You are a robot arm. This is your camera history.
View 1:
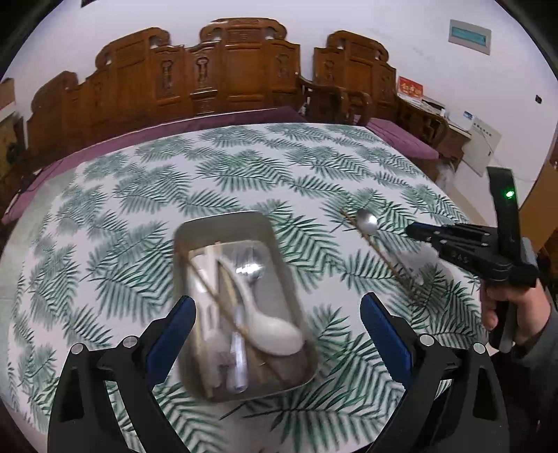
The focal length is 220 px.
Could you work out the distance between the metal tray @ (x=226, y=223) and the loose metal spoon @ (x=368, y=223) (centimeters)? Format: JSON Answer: {"result_cm": 22.1}
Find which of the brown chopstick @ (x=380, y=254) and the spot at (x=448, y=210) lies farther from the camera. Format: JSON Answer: {"result": "spot at (x=448, y=210)"}
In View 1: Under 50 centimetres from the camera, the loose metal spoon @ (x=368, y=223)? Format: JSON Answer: {"result": true}
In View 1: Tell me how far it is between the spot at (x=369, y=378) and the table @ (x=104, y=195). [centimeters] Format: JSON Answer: {"result_cm": 59.4}
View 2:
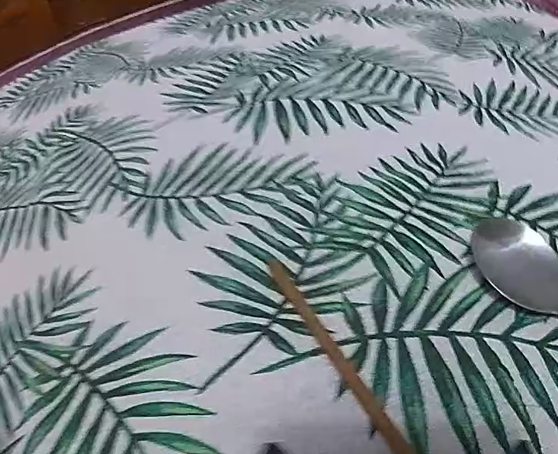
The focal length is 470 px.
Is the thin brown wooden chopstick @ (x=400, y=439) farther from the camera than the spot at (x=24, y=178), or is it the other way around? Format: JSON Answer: {"result": "spot at (x=24, y=178)"}
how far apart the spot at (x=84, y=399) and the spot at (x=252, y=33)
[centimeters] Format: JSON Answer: {"result_cm": 36.8}
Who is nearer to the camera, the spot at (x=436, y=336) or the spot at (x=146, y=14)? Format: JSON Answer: {"result": "spot at (x=436, y=336)"}
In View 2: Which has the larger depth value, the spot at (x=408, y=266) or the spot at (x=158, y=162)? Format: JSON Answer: {"result": "spot at (x=158, y=162)"}
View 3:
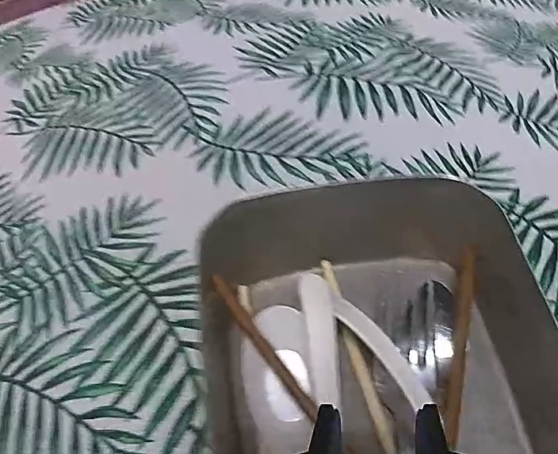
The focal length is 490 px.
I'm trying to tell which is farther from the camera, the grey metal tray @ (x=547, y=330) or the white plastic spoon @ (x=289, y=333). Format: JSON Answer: {"result": "white plastic spoon"}
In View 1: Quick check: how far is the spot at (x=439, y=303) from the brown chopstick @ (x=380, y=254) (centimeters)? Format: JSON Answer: {"result_cm": 12.8}
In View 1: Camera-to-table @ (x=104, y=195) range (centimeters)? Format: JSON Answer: {"result_cm": 36.8}
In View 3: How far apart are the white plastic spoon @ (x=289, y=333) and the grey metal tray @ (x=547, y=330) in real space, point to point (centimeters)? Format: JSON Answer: {"result_cm": 9.8}
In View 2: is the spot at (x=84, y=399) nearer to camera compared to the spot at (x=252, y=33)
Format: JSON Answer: {"result": true}
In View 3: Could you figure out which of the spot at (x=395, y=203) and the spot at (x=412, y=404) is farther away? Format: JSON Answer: {"result": "spot at (x=395, y=203)"}
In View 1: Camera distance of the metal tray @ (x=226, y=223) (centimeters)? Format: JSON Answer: {"result_cm": 27.5}
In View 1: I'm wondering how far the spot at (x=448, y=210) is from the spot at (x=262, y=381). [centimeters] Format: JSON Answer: {"result_cm": 54.6}
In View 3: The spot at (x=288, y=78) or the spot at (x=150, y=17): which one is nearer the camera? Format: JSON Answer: {"result": "spot at (x=288, y=78)"}
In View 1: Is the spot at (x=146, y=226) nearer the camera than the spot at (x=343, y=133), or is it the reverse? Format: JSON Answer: {"result": "spot at (x=146, y=226)"}
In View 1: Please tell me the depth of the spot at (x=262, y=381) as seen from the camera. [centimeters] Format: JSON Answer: {"result_cm": 18.4}
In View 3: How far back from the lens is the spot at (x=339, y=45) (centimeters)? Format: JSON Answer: {"result_cm": 39.5}
